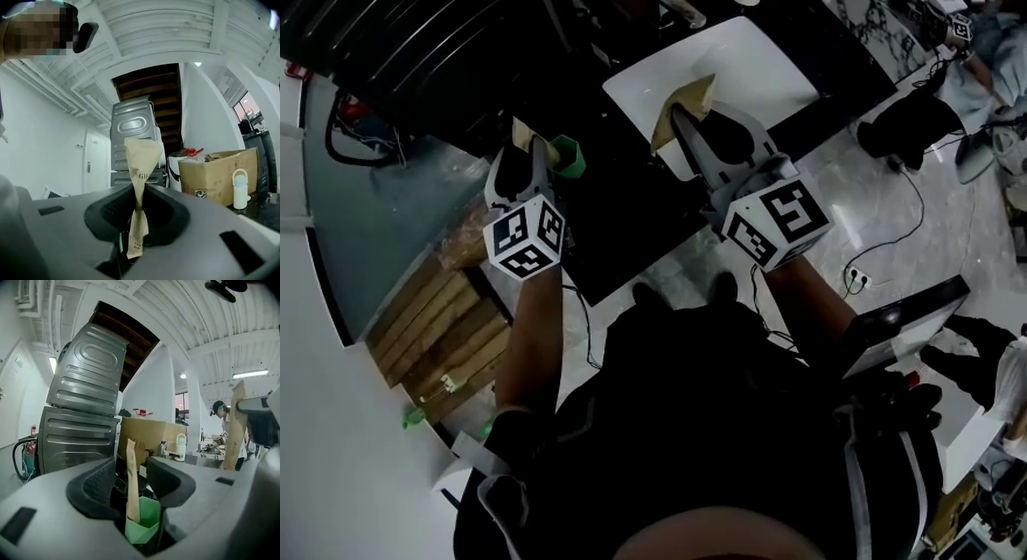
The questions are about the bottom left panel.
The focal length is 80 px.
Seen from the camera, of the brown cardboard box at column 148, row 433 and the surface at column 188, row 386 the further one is the surface at column 188, row 386.
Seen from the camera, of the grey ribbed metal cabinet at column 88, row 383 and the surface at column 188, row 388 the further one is the surface at column 188, row 388.
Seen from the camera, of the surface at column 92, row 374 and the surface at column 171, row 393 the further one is the surface at column 171, row 393.
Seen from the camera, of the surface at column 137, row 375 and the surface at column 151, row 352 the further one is the surface at column 137, row 375.
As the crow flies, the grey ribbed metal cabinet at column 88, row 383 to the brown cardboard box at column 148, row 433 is 0.57 meters.
